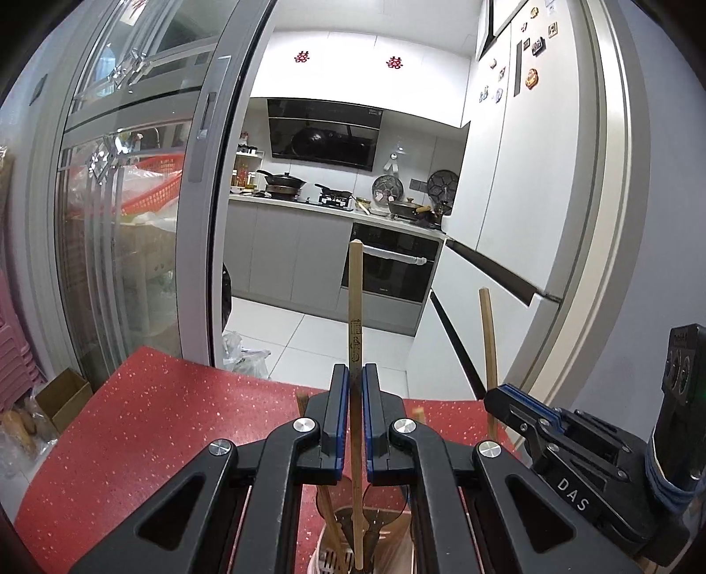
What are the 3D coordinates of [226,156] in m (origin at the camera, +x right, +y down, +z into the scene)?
(-0.203, -0.227, 0.346)

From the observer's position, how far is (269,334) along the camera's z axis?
1627mm

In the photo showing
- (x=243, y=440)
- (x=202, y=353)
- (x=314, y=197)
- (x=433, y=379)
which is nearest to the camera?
(x=243, y=440)

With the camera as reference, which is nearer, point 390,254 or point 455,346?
point 455,346

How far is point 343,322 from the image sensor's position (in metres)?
1.986

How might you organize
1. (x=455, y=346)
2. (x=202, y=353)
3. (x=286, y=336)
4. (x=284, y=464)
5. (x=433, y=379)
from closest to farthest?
1. (x=284, y=464)
2. (x=202, y=353)
3. (x=455, y=346)
4. (x=433, y=379)
5. (x=286, y=336)

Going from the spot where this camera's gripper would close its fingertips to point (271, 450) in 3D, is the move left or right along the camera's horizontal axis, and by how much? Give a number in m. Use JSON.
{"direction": "left", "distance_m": 0.024}

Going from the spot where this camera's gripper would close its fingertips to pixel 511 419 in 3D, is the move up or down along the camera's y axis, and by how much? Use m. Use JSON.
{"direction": "down", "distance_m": 0.035}

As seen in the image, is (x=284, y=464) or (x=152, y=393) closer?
(x=284, y=464)

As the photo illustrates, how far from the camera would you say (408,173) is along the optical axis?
6.697 ft

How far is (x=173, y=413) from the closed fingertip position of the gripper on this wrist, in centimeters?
36.6

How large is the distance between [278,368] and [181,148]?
119.5cm

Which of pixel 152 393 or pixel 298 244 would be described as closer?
pixel 152 393

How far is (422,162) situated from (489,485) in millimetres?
2342

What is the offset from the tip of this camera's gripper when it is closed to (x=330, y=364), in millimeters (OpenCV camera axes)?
(-146, 311, 1364)

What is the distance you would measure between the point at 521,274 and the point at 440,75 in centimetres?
179.0

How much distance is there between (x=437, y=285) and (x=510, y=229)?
0.638 meters

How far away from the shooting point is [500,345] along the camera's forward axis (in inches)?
22.78

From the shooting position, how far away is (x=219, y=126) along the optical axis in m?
0.306

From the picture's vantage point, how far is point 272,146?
6.528ft

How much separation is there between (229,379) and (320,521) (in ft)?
0.971

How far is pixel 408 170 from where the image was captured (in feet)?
6.671

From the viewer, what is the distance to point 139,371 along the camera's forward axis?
36.8 centimetres

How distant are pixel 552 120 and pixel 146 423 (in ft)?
3.222

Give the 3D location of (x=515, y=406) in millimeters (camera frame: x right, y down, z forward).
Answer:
(97, 64, 137)

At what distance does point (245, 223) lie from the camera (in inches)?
70.40

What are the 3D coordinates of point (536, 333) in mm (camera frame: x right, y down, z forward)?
(373, 64, 474)
